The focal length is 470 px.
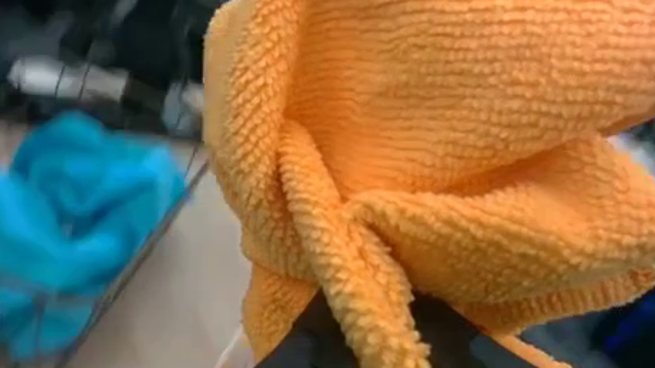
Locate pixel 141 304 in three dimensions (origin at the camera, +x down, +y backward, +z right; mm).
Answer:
(109, -419, -168)

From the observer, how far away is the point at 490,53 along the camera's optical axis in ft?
0.273

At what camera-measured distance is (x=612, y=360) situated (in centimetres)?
218.1

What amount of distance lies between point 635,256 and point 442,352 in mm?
41

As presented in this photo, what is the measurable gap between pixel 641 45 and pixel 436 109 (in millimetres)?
36

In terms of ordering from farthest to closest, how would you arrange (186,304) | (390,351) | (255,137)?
(186,304) > (255,137) > (390,351)

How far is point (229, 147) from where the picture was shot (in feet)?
0.302

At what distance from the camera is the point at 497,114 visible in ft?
0.281

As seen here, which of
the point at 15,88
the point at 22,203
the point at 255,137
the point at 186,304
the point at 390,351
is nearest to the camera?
the point at 390,351

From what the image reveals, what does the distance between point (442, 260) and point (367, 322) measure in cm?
1.9

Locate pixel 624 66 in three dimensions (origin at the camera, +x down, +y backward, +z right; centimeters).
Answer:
(-2.0, -8.0, 5.1)

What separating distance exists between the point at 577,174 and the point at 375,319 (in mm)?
47

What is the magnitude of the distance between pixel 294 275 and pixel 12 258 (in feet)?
1.091

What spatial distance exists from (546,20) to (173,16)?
0.568 m

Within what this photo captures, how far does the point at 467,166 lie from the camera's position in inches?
3.48

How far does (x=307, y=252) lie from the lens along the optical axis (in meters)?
0.085

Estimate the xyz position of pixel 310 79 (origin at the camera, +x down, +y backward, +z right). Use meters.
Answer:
(-0.021, -0.096, -0.004)

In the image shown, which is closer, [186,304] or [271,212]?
[271,212]

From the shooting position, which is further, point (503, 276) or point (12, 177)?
point (12, 177)

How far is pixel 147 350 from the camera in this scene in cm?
38.2

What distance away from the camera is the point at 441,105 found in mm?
89

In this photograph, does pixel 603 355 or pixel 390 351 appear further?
pixel 603 355

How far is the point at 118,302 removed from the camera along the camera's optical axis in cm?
40.9
